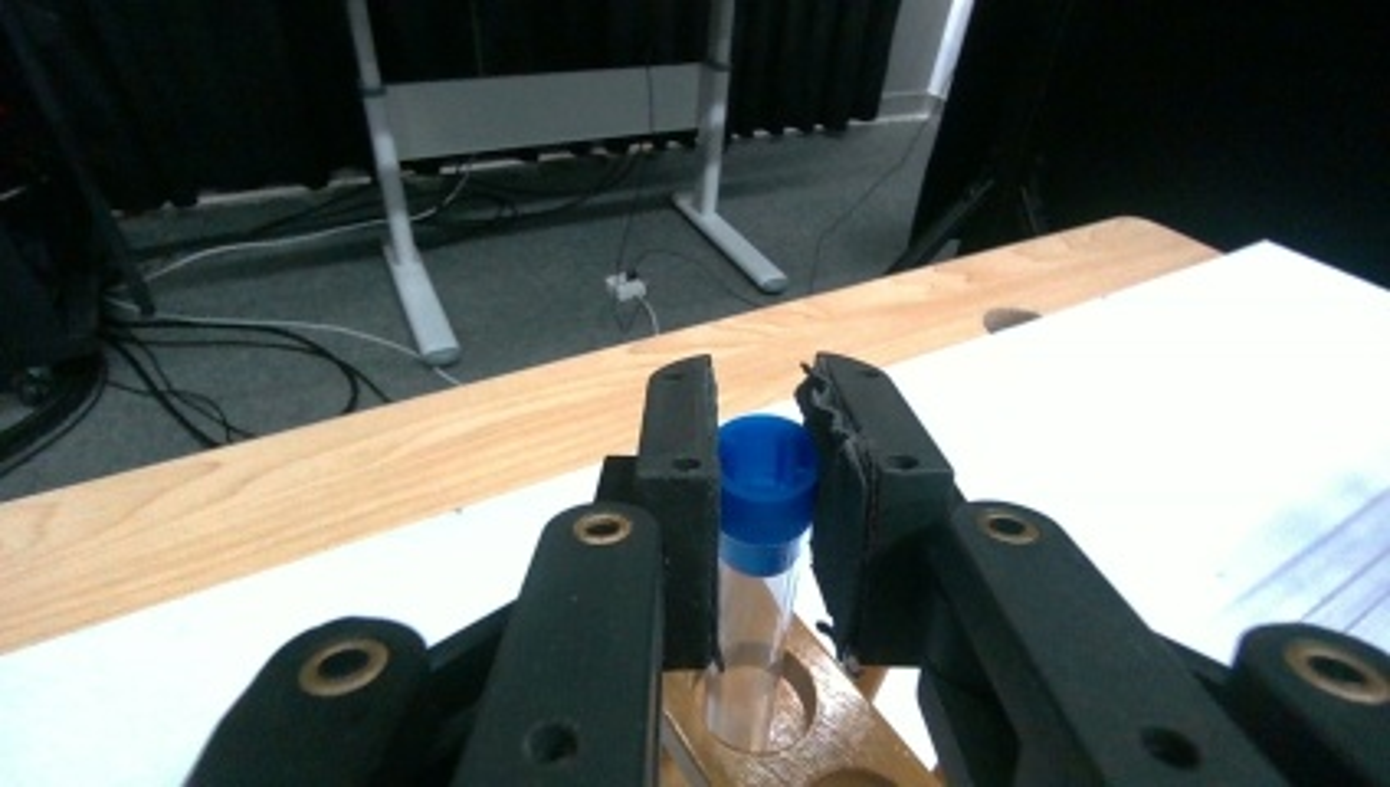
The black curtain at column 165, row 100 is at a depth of 1572 mm.
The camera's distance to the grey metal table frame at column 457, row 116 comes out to 1467 mm.
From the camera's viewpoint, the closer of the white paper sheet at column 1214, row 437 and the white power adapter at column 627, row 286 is the white paper sheet.
